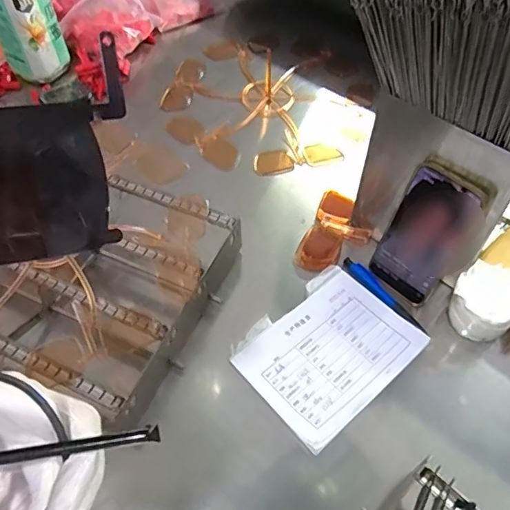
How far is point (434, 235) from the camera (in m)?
0.532
